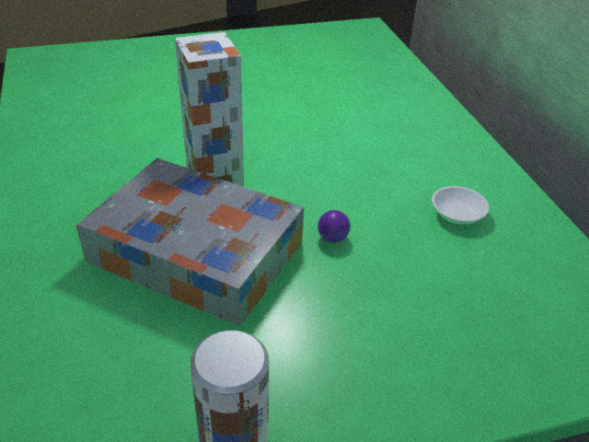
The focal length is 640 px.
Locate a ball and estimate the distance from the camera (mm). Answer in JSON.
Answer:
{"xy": [333, 226], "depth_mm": 802}

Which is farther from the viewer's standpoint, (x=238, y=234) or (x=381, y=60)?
(x=381, y=60)

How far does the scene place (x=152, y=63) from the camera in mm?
1201

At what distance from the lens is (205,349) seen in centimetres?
53.9

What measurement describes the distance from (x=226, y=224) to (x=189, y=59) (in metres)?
0.21

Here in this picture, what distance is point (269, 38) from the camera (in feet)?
4.29

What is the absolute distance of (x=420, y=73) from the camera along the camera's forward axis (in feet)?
3.96

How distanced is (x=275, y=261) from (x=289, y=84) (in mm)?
500

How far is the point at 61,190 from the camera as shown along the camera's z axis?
897mm

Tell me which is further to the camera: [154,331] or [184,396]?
[154,331]

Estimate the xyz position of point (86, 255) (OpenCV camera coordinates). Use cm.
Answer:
(-25.4, 4.2, 77.7)

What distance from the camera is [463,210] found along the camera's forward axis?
0.89m

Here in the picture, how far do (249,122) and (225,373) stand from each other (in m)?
0.61

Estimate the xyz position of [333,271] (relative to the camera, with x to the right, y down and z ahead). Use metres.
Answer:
(0.049, 0.062, 0.790)

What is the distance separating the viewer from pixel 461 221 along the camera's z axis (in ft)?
2.76

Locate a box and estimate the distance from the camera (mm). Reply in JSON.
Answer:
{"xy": [212, 105], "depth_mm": 818}

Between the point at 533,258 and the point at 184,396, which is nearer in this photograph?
the point at 184,396

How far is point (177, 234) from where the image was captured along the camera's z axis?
2.431 ft

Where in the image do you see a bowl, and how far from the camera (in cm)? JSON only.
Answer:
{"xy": [460, 204], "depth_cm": 89.4}

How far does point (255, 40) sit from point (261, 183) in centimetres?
48.5
